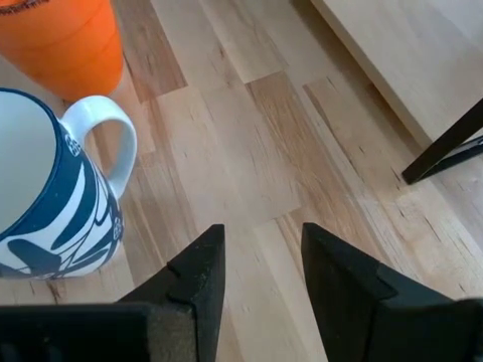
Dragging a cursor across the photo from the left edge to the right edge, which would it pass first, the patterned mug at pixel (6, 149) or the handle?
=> the patterned mug
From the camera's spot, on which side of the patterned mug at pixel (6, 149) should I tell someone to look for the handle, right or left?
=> right
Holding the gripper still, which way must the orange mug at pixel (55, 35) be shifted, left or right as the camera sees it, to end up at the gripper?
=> right
